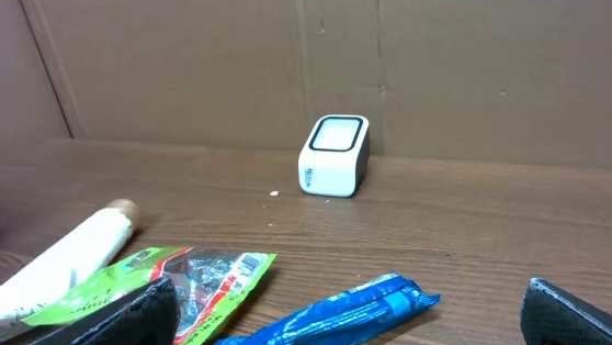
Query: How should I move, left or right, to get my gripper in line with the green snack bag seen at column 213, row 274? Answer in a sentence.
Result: In this image, the green snack bag seen at column 213, row 274 sits on the gripper's left.
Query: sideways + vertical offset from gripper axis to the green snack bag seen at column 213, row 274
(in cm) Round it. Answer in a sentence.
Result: The sideways and vertical offset from the gripper's axis to the green snack bag seen at column 213, row 274 is 13 centimeters left and 17 centimeters down.
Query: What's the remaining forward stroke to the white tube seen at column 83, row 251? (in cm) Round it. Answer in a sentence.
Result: Ignoring sideways offset, the white tube seen at column 83, row 251 is ahead of the fingertips along the gripper's axis by 24 centimeters.
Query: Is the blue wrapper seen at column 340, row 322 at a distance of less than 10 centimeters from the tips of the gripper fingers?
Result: No
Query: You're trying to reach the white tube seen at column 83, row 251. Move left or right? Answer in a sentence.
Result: Measured against the claw, the white tube seen at column 83, row 251 lies left.
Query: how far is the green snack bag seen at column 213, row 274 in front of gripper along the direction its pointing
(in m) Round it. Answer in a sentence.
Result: The axial distance from the jaws to the green snack bag seen at column 213, row 274 is 0.20 meters.
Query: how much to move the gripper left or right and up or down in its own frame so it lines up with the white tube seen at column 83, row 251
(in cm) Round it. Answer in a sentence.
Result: To line the gripper up with the white tube seen at column 83, row 251 in its own frame, it should move 29 centimeters left and 18 centimeters down.
